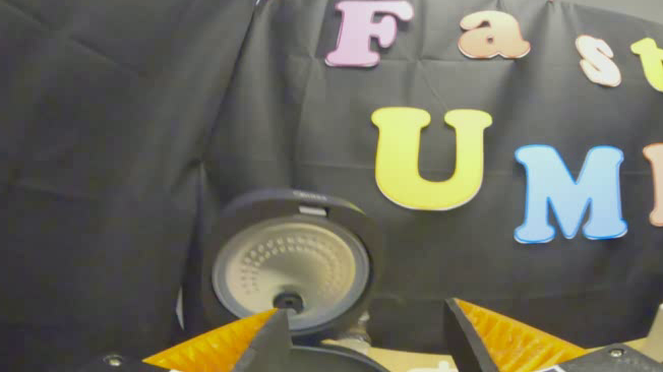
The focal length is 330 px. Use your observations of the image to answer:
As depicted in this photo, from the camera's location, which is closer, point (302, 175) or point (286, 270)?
point (286, 270)

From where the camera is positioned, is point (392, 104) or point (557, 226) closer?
point (557, 226)

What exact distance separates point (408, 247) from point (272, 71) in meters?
0.81

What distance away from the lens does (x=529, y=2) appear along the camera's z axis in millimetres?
917

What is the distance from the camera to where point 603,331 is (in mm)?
615

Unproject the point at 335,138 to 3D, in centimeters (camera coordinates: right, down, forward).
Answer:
(1.0, -16.2, 97.4)

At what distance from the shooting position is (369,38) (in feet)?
3.46

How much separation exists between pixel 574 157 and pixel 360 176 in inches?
25.77

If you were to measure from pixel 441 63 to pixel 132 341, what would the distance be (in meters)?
1.35

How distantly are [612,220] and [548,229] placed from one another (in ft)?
0.76

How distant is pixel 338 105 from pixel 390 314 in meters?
0.73

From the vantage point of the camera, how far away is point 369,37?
1.05 m

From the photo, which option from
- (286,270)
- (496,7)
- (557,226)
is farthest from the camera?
(496,7)

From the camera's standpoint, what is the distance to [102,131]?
0.67m

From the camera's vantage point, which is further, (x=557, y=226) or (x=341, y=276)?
(x=557, y=226)

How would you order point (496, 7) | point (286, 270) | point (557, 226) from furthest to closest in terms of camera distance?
point (496, 7) > point (557, 226) > point (286, 270)

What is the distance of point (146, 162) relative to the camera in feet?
2.63

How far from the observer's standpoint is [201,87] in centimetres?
98.7

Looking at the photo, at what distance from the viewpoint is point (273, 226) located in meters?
0.39

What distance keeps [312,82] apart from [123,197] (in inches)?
28.69

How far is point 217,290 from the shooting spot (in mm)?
388

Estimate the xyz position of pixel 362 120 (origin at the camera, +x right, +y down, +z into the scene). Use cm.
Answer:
(9.4, -22.8, 97.1)

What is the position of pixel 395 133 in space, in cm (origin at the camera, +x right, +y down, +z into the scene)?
(18.7, -17.5, 93.4)
